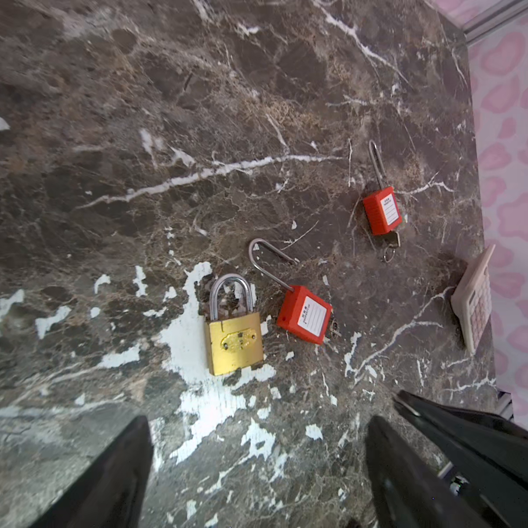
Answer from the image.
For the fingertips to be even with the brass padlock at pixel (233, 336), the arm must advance 12.4 centimetres.
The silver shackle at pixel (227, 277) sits 15.2 centimetres from the gripper's fingertips.
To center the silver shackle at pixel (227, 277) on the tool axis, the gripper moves 2.0 centimetres to the left and 2.9 centimetres down.
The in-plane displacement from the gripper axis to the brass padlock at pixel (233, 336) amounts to 1.5 centimetres to the left and 6.5 centimetres down.
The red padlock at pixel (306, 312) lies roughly 18.8 centimetres from the fingertips.
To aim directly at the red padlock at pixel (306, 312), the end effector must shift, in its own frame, down.
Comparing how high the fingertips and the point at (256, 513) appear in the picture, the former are higher.
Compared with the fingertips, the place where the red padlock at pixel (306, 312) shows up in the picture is higher.
